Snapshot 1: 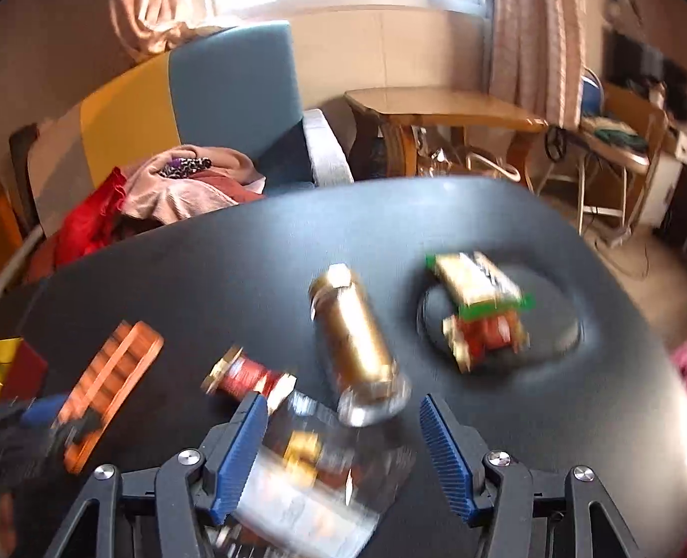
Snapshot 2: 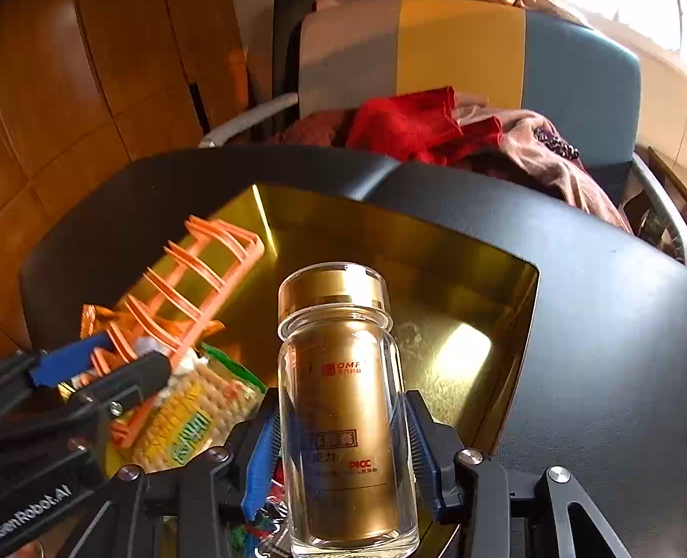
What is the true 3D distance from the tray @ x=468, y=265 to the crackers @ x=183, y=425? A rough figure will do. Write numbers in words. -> twenty-two centimetres
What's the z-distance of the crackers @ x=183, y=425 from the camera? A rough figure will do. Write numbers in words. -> fourteen centimetres
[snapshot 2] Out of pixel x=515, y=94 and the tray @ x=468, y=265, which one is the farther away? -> pixel x=515, y=94
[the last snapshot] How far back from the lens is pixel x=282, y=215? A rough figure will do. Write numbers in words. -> thirty-two centimetres
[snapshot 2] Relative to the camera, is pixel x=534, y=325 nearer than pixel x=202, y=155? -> yes
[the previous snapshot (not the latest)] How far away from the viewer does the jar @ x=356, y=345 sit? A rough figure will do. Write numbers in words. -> nineteen centimetres
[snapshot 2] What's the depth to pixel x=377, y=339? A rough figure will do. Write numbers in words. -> ten centimetres
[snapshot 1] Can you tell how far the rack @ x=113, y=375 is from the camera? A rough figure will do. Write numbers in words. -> eighteen centimetres
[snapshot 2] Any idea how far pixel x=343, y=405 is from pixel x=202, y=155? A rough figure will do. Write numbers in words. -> sixty-eight centimetres
